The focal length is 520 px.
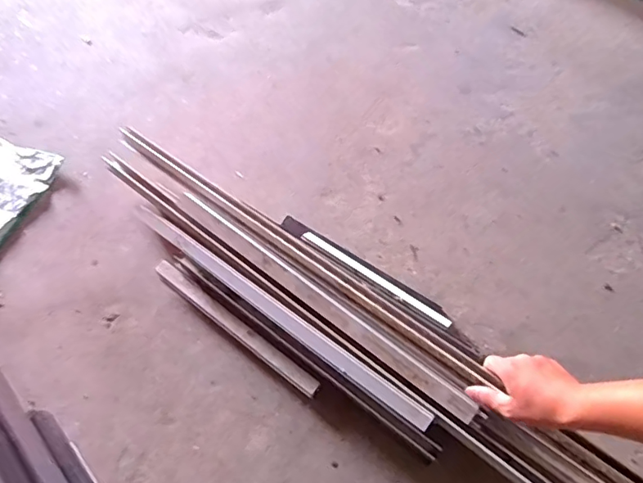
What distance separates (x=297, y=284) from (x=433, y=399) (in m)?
0.252

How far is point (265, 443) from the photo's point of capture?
0.746 meters

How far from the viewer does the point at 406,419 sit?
2.308 ft

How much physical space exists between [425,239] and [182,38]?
71.9cm

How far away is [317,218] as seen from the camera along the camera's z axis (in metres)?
0.923

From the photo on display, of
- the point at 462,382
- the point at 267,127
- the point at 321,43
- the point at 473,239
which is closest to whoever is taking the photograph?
the point at 462,382

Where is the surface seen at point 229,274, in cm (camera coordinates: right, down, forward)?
(-14.4, 5.2, 81.5)

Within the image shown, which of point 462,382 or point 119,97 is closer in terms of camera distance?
point 462,382

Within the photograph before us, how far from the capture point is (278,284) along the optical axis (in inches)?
31.20

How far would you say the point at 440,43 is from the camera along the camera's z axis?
3.757 feet

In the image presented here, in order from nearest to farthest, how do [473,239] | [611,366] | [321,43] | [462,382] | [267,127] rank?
[462,382] → [611,366] → [473,239] → [267,127] → [321,43]

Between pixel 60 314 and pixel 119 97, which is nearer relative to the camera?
pixel 60 314

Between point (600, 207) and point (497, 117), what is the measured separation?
258 mm

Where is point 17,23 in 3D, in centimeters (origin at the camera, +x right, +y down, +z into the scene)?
(-70.1, -50.3, 119.8)

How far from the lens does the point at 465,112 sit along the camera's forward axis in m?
1.041

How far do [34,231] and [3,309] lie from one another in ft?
0.495

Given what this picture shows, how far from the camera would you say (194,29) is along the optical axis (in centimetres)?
118.2

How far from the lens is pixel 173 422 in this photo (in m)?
0.751

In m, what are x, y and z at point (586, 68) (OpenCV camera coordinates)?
(0.564, -0.369, 1.107)

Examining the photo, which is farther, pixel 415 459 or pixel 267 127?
pixel 267 127

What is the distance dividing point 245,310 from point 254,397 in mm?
129

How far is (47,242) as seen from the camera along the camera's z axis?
911 mm

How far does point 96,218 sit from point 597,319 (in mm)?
866
